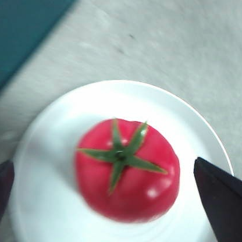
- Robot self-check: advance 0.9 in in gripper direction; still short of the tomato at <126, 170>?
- Yes.
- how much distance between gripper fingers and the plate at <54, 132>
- 5.3 in.
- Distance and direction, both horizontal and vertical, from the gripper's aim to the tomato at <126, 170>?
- Right: 0.5 in, down: 1.3 in.
